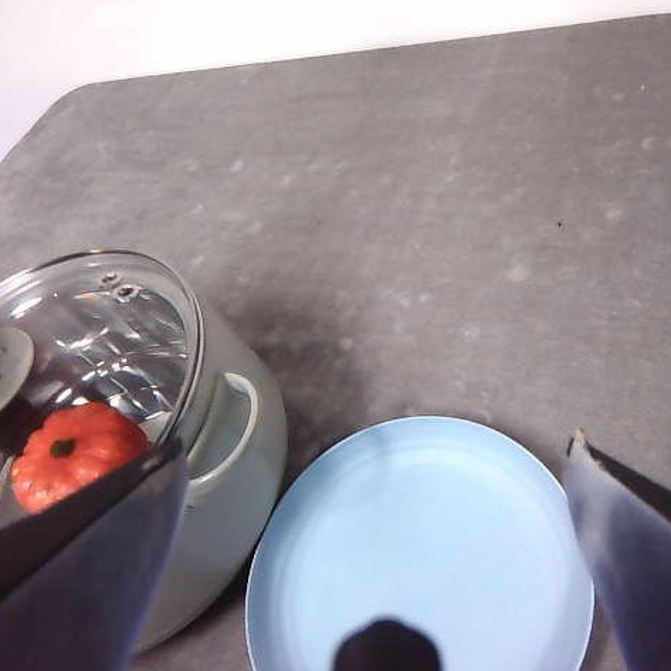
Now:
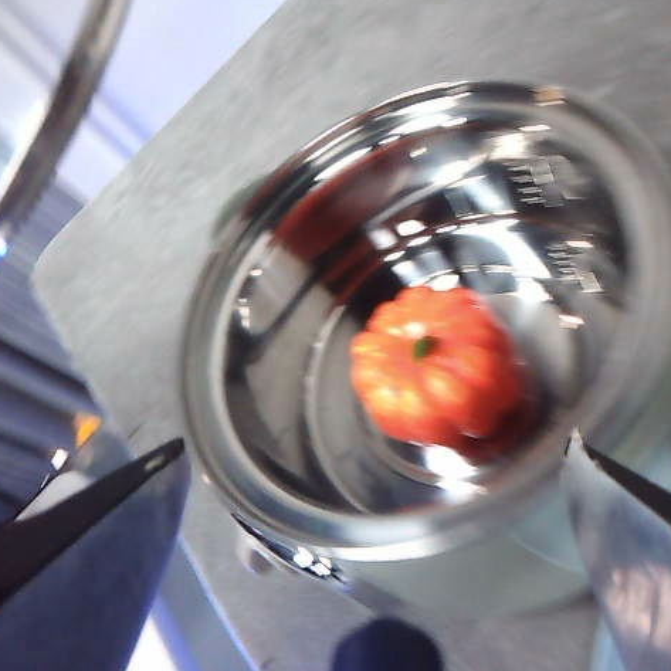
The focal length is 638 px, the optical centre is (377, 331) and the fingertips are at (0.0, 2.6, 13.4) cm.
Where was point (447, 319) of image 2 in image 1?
[80, 424]
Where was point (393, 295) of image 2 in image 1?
[40, 426]
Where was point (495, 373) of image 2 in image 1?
[122, 448]
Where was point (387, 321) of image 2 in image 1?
[36, 442]
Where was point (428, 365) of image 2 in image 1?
[70, 458]
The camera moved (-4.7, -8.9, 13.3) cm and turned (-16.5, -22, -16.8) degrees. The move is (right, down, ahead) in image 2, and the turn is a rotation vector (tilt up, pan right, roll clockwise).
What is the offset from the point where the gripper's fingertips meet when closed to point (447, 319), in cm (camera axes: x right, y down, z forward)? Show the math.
Same point in image 1: (80, 424)
Lens distortion: small
With the camera's turn undone = (80, 424) rotated by (16.5, 22, 16.8) degrees = (353, 191)
Parallax in y = 191 − 319 = -128 px
Pixels from centre = 191 − 331 = -140 px
Depth = (focal length × move down − pixels from centre × move ahead) ÷ parallax = (638 × (-8.9) − (-140) × 13.3) ÷ (-128) = (-5678.2 − (-1862)) ÷ (-128) = -3816.2 ÷ (-128) = 29.8 cm
Right of the camera = (x − centre x) × depth ÷ focal length = (447 − 377) × 29.8 ÷ 638 = 3.3 cm
Down from the camera = (y − centre y) × depth ÷ focal length = (319 − 331) × 29.8 ÷ 638 = -0.6 cm
Offset = (right, down, depth) − fingertips = (3.3, -0.6, 29.8) − (0.0, 2.6, 13.4) = (3.3, -3.2, 16.4) cm
Would closing now pinch that exact spot? no
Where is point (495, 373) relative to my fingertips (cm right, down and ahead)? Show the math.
Same point in image 1: (122, 448)
Lens distortion: small
With the camera's turn undone = (122, 448) rotated by (16.5, 22, 16.8) degrees = (383, 223)
Parallax in y = 223 − 373 = -150 px
Pixels from centre = 223 − 331 = -108 px
Depth = (focal length × move down − pixels from centre × move ahead) ÷ parallax = (638 × (-8.9) − (-108) × 13.3) ÷ (-150) = (-5678.2 − (-1436.4)) ÷ (-150) = -4241.8 ÷ (-150) = 28.3 cm
Right of the camera = (x − centre x) × depth ÷ focal length = (495 − 377) × 28.3 ÷ 638 = 5.2 cm
Down from the camera = (y − centre y) × depth ÷ focal length = (373 − 331) × 28.3 ÷ 638 = 1.9 cm
Offset = (right, down, depth) − fingertips = (5.2, 1.9, 28.3) − (0.0, 2.6, 13.4) = (5.2, -0.7, 14.9) cm
Would closing now pinch that exact spot? no
